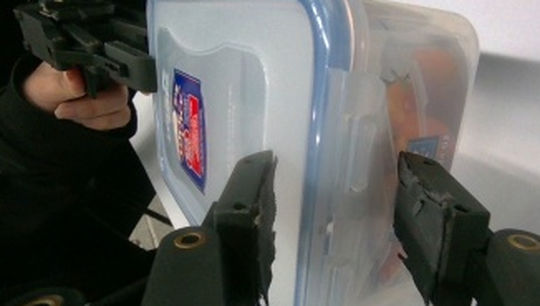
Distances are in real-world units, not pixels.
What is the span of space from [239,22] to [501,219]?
0.128 metres

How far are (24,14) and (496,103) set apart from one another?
1.022ft

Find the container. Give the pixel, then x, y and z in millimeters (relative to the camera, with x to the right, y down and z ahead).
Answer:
(239,91), at (-12, -24, 145)

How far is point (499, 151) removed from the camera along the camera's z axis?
0.149 m

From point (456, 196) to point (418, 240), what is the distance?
0.049ft

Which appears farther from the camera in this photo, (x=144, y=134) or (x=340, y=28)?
(x=144, y=134)

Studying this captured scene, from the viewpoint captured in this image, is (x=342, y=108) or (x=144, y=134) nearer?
(x=342, y=108)

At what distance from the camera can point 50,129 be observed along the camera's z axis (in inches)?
13.79

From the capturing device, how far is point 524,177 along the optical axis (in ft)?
0.452

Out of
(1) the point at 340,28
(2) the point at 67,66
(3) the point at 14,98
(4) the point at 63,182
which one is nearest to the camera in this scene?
(1) the point at 340,28

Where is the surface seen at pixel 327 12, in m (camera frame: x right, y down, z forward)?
(0.013, -0.032, 0.082)

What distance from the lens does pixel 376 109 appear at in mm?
86

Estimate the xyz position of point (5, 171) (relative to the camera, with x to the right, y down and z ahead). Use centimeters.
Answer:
(-25.8, 1.8, 37.3)

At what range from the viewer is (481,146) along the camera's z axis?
15.6cm

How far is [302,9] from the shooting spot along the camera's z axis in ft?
0.289

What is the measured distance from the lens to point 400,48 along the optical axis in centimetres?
9.4

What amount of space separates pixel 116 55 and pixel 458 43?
0.208m

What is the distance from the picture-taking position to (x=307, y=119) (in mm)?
90
